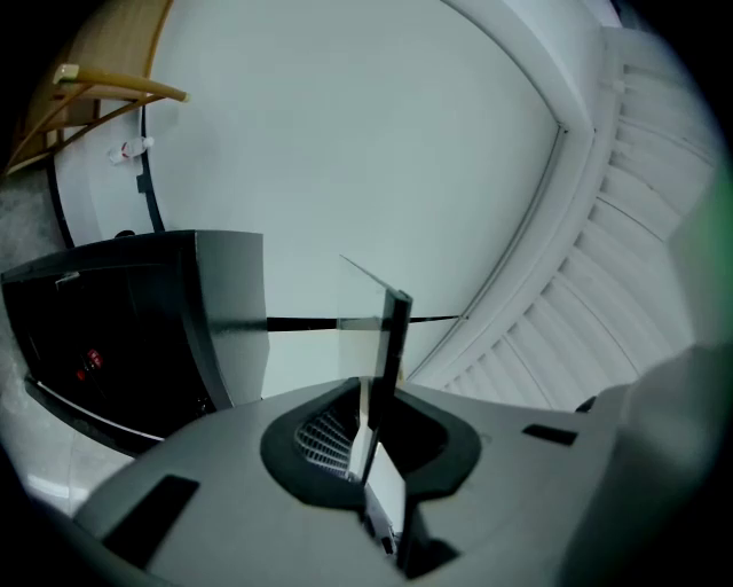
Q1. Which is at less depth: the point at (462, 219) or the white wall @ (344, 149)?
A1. white wall @ (344, 149)

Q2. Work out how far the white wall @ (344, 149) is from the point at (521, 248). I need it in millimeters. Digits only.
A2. 1403

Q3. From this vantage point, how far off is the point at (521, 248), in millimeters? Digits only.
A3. 1061

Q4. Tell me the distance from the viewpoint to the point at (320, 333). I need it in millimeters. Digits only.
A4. 1133

